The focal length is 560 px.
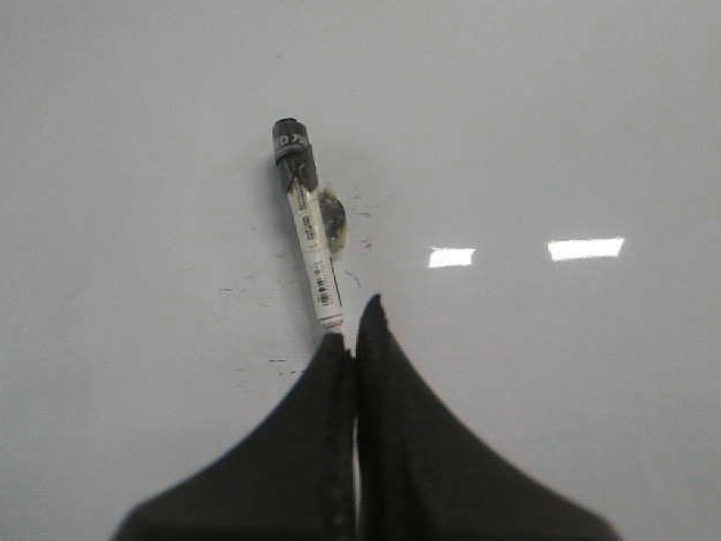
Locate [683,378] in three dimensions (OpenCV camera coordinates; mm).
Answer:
(178, 59, 314)

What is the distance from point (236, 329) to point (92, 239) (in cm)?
10.3

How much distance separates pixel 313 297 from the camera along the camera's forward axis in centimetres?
31.1

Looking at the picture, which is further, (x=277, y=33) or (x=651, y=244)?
(x=277, y=33)

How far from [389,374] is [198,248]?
260mm

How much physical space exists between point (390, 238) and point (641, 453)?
0.181 meters

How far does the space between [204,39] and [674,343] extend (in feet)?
1.078

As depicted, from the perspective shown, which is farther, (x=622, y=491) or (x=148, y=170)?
(x=148, y=170)

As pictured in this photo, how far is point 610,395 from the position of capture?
0.317 m

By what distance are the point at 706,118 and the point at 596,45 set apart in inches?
2.95

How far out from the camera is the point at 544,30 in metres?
0.332

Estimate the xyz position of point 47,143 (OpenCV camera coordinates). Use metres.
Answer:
(-0.191, -0.078, 0.342)

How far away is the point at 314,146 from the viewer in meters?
0.336

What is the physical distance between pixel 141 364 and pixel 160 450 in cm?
5.0

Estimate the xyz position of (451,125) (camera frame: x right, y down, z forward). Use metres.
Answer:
(0.054, -0.087, 0.333)

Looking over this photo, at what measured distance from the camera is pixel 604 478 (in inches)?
12.41

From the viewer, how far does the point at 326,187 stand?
13.07 inches

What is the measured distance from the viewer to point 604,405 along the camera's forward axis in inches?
12.48

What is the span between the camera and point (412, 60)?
1.105ft

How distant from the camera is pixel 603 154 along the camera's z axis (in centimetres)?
32.5
